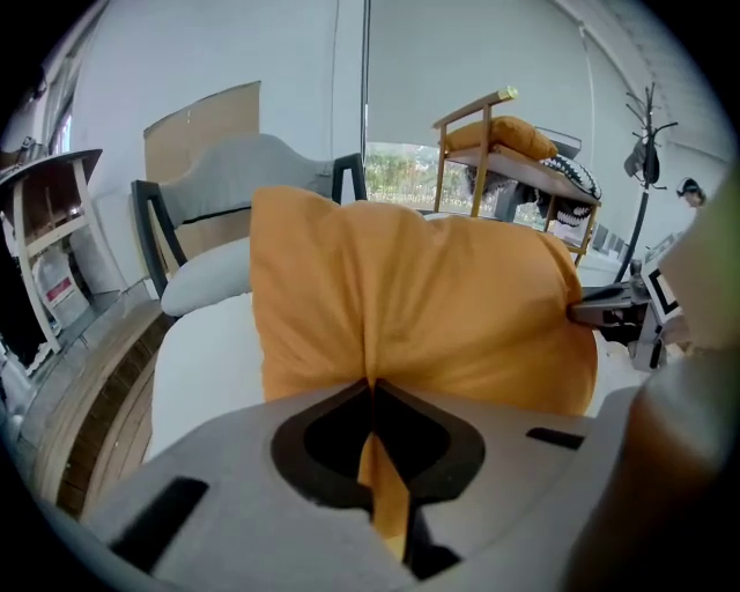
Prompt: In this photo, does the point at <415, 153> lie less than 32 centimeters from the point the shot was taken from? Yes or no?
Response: no

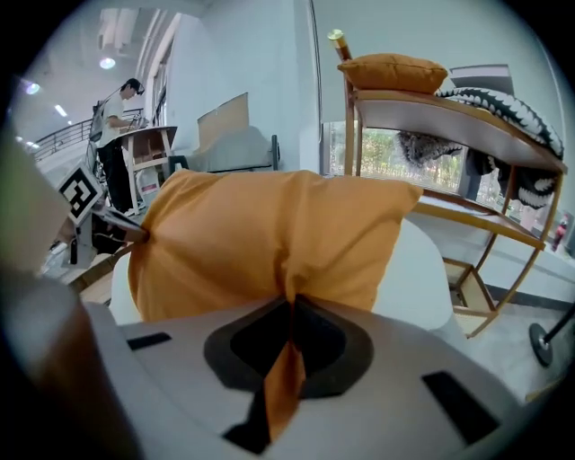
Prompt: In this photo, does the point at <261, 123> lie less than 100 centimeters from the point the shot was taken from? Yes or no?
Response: yes

